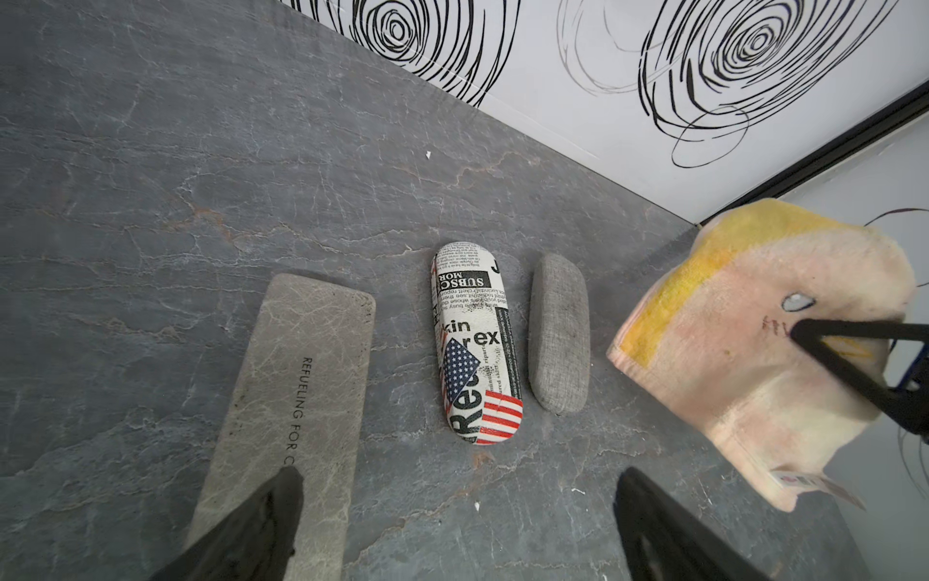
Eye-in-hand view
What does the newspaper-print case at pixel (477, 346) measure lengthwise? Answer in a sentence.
The longest visible dimension of the newspaper-print case at pixel (477, 346) is 0.157 m.

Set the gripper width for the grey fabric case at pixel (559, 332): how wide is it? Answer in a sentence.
Edge to edge, the grey fabric case at pixel (559, 332) spans 0.062 m.

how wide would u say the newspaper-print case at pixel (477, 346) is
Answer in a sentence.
Side to side, the width of the newspaper-print case at pixel (477, 346) is about 0.062 m.

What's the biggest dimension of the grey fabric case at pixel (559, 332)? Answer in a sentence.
The physical length of the grey fabric case at pixel (559, 332) comes to roughly 0.156 m.

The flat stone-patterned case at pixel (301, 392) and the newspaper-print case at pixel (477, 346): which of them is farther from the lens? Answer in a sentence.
Of the flat stone-patterned case at pixel (301, 392) and the newspaper-print case at pixel (477, 346), the camera is farther from the newspaper-print case.

